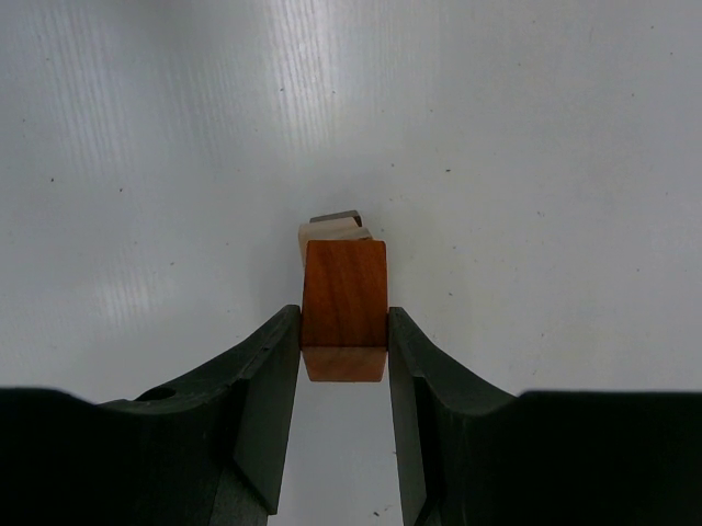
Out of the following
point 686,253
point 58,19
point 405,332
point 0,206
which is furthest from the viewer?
point 686,253

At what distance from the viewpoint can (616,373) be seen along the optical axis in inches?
12.46

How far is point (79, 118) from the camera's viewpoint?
24.5cm

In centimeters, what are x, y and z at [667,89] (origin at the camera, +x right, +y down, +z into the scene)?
(19.4, -10.8, 26.9)

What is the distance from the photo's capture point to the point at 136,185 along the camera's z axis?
0.840 feet

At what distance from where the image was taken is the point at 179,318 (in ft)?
0.912

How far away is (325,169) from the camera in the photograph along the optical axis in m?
0.263

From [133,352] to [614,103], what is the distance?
0.348 metres

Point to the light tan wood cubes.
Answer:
(327, 233)

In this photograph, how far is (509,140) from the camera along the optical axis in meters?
0.269

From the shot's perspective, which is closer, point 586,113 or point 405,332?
point 405,332

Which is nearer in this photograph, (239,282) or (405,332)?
(405,332)

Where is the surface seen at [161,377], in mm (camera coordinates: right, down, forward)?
(-133, 79, 287)

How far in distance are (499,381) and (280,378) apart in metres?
0.239

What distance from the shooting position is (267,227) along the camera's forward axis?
26.9 centimetres

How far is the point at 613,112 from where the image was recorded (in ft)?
0.885

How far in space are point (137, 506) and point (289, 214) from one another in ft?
0.745

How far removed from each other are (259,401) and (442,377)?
0.124 feet
